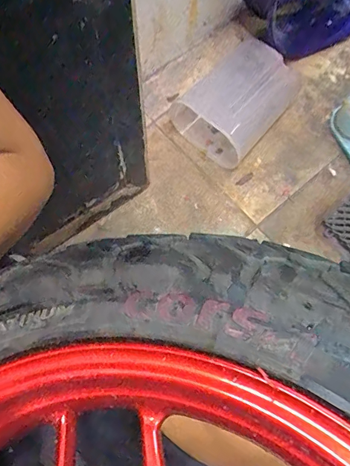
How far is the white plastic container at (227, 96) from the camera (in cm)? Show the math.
Edge pixels: (275, 50), (193, 145)
Real size ≈ 24.0 cm
Size in the image = sqrt((275 - 193)^2 + (145 - 50)^2) = 125 px
Focal length ≈ 400 px
Depth = focal length * real size / size in the image = 400 * 24.0 / 125 = 76.8 cm
